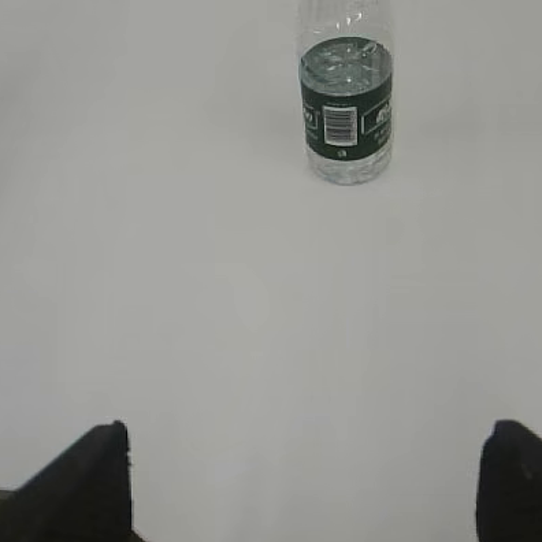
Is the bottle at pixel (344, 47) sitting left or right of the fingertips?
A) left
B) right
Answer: B
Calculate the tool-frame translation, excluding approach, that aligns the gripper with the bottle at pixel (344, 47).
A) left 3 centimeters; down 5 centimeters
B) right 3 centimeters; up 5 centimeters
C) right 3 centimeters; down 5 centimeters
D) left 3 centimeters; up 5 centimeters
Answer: B
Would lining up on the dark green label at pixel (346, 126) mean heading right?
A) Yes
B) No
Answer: A
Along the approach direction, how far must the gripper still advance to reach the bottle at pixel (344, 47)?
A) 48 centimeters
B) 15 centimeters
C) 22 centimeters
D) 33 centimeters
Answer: D
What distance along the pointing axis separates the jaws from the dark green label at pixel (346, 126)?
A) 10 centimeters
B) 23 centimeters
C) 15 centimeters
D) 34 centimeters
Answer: D
